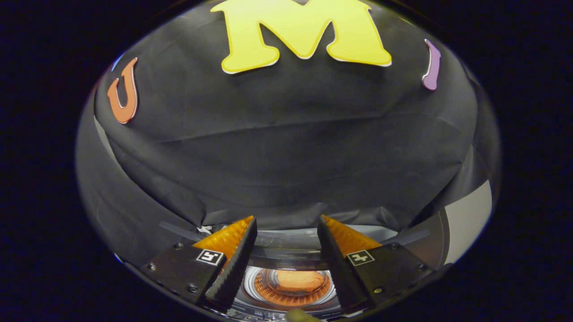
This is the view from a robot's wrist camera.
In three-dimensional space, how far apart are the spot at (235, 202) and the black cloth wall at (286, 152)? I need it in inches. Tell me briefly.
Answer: Straight line: 15.1 inches.
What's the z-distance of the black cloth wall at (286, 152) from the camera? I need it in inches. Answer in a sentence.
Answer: It's about 15.6 inches away.
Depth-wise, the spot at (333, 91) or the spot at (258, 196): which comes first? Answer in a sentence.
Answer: The spot at (333, 91) is closer.
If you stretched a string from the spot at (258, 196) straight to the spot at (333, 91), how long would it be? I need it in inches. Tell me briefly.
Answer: Estimated: 19.1 inches.
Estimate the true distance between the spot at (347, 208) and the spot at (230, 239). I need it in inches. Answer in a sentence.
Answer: I'd say 29.5 inches.
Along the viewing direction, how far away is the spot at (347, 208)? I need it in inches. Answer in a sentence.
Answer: That's 28.1 inches.
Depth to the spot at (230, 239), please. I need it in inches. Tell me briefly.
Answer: Looks like 3.7 inches.
